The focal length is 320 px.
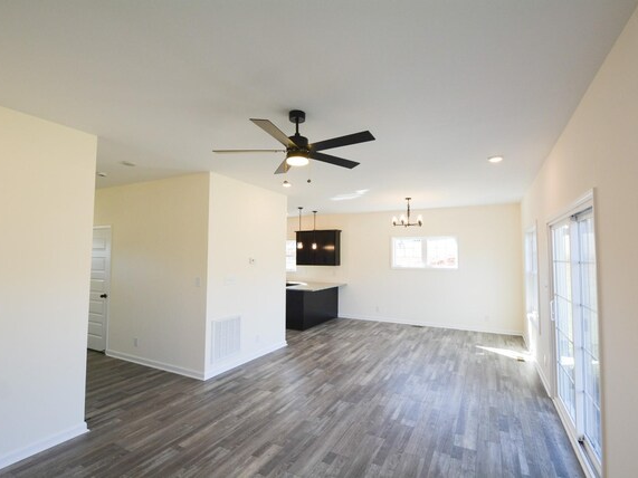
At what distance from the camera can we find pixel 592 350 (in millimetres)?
2387

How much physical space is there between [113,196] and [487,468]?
5.90 metres

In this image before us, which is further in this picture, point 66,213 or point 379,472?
point 66,213

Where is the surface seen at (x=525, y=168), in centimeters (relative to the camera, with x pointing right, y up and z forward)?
(258, 88, 389)

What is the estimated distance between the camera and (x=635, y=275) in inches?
58.4

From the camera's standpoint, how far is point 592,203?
200cm

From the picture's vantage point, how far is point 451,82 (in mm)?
2017

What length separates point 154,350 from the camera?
4.60 meters

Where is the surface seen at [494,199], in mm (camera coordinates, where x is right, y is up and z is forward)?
(3365, 761, 5993)

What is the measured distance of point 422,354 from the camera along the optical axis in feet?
17.0

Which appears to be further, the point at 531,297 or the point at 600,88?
the point at 531,297

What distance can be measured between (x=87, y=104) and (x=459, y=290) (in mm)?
6955

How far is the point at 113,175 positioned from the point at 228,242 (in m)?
1.83

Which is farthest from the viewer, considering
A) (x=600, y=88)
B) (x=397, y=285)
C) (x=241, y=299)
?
(x=397, y=285)

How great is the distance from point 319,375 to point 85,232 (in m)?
3.18

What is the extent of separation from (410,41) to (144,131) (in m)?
2.42

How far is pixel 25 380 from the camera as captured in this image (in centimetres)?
262

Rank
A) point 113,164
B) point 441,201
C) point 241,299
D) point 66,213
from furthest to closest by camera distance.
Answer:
1. point 441,201
2. point 241,299
3. point 113,164
4. point 66,213

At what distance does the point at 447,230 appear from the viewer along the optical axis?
279 inches

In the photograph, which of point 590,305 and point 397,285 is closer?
point 590,305

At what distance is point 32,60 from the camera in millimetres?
1897

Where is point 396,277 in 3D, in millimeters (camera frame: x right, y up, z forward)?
(1859, -929, 7574)

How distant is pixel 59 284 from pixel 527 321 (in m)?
6.64
